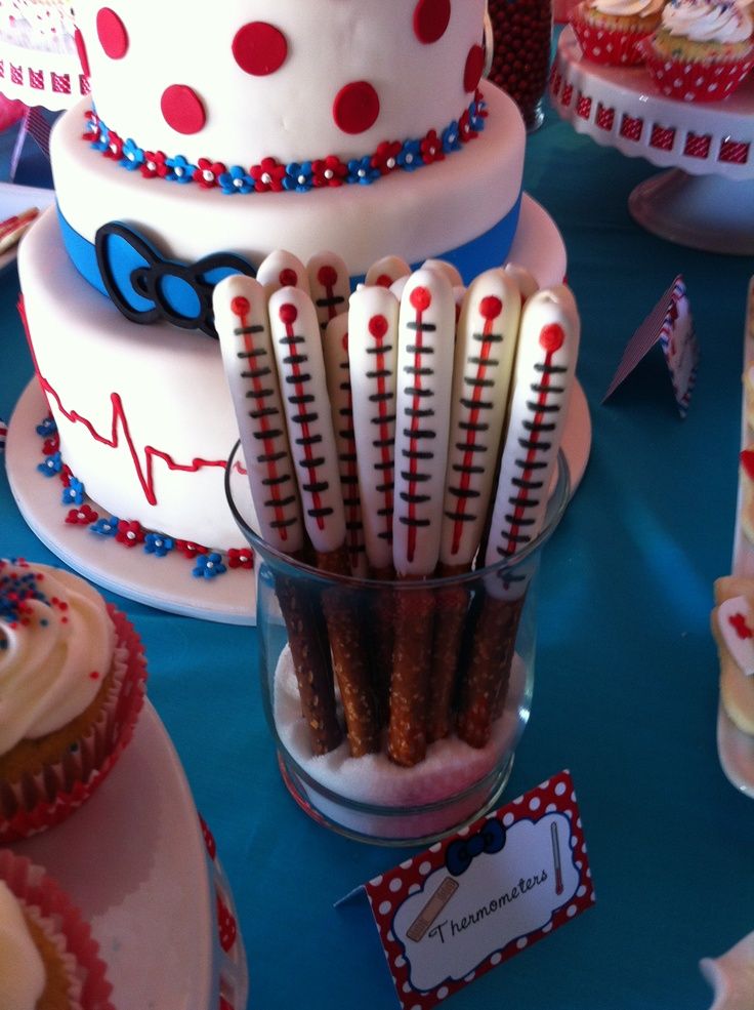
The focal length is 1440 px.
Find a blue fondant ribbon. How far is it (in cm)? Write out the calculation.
Position in the image: (193, 284)
Edge pixels: (82, 276), (508, 251)
Size in pixels = √((508 - 82)² + (276 - 251)²) = 427 px
True size ≈ 18.5 cm
Depth = focal length × true size / size in pixels = 1440 × 18.5 / 427 = 62.4 cm
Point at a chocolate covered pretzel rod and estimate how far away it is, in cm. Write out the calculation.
Position in the image: (417, 495)
Edge pixels: (405, 762), (429, 270)
Size in pixels = √((429 - 405)² + (762 - 270)²) = 493 px
True size ≈ 16.0 cm
Depth = focal length × true size / size in pixels = 1440 × 16.0 / 493 = 46.7 cm
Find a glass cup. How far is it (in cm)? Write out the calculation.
Position in the image: (379, 700)
Edge pixels: (238, 448), (441, 836)
Size in pixels = √((441 - 238)² + (836 - 448)²) = 438 px
True size ≈ 15.9 cm
Depth = focal length × true size / size in pixels = 1440 × 15.9 / 438 = 52.3 cm
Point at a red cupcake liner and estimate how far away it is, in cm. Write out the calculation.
Position in the image: (608, 42)
Edge pixels: (571, 26), (643, 57)
Size in pixels = √((643 - 571)² + (57 - 26)²) = 78 px
True size ≈ 5.0 cm
Depth = focal length × true size / size in pixels = 1440 × 5.0 / 78 = 92.3 cm
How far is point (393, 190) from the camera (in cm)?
60.4
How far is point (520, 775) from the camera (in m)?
0.588
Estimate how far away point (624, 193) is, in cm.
104.3
